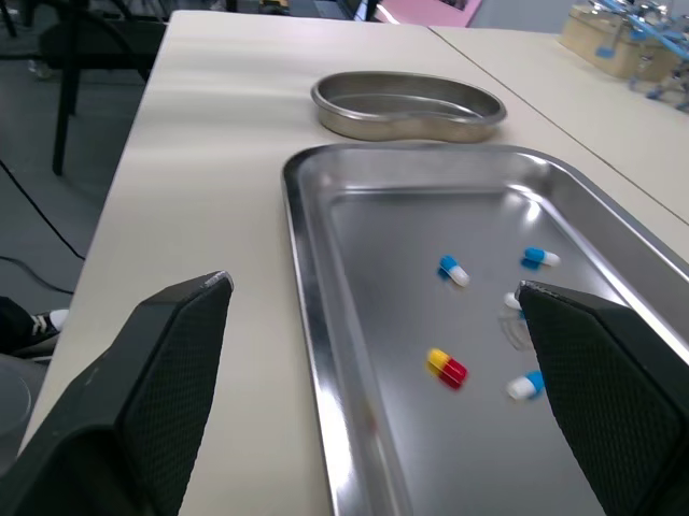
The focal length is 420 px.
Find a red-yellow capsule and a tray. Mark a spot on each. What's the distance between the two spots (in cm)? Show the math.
Red-yellow capsule: pixel (444, 366), depth ≈ 18.4 cm
Tray: pixel (415, 446), depth ≈ 15.8 cm
Offset across the image ≈ 3.0 cm
Depth offset = 18.4 - 15.8 = 2.6 cm
Distance = √(offset across the image² + depth offset²) = √(3.0² + 2.6²) = 4.0 cm
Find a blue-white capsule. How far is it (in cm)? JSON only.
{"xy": [536, 255], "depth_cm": 24.8}
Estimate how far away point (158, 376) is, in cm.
6.3
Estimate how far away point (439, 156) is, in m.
0.30
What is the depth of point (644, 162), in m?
0.38
